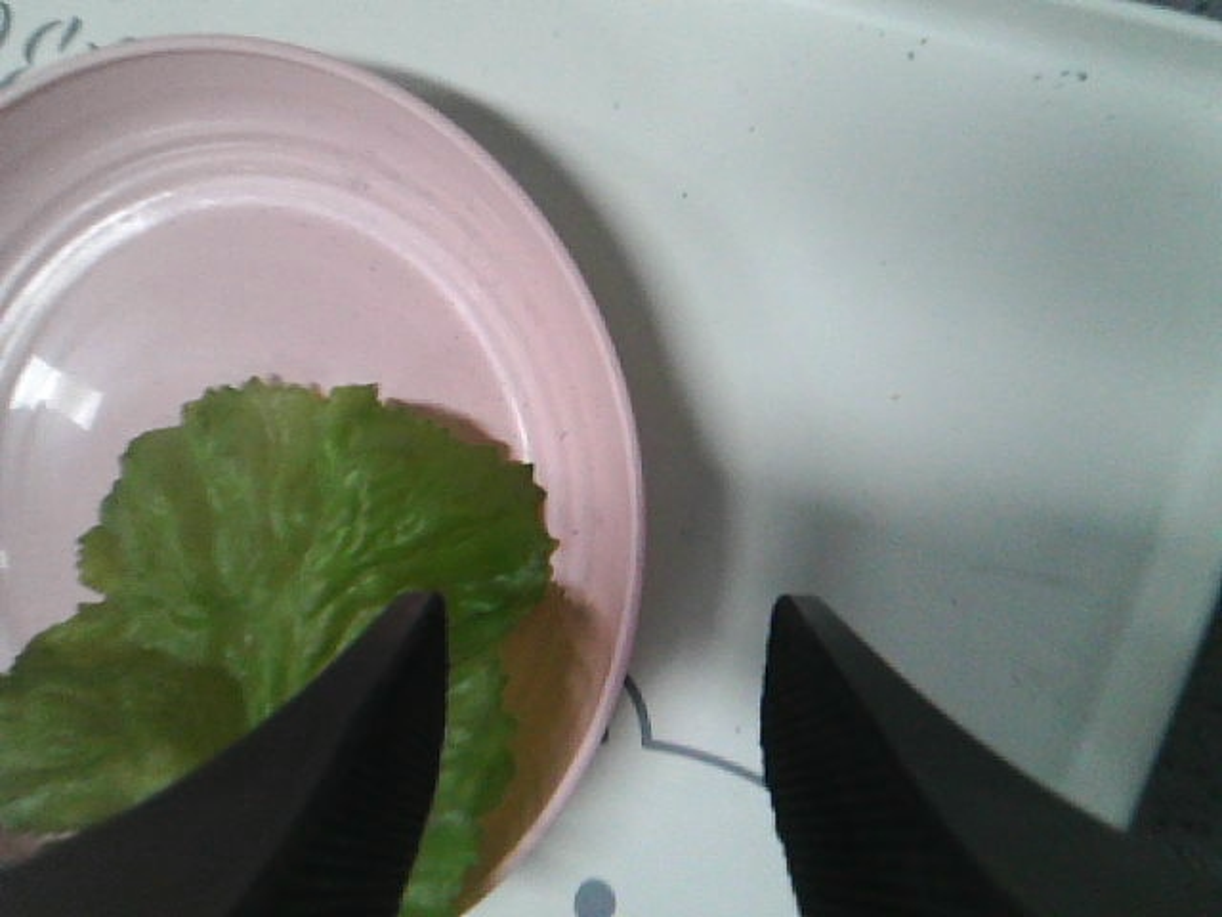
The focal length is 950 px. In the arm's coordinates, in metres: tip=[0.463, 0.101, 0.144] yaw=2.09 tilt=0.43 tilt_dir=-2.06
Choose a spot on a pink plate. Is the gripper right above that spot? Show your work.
Pink plate: pixel (231, 209)
Spot straight below the gripper: (697, 568)
Offset right in the image: about -0.112 m
Offset up in the image: about 0.079 m
Image right, in the arm's axes = (cos(yaw), sin(yaw)) = (cos(2.09), sin(2.09)) = (-0.496, 0.868)
Image up, in the arm's axes = (-sin(yaw), cos(yaw)) = (-0.868, -0.496)
Move = offset right * image right + offset up * image up = -0.112 * (-0.496, 0.868) + 0.079 * (-0.868, -0.496) = (-0.013, -0.136) m
Target = tip + move = (0.463, 0.101) + (-0.013, -0.136) = (0.450, -0.035) m
Length of the move = sqrt((-0.013)^2 + (-0.136)^2) = 0.137 m
Lined up (within 0.02 m)? 0.137 >= 0.02, so no
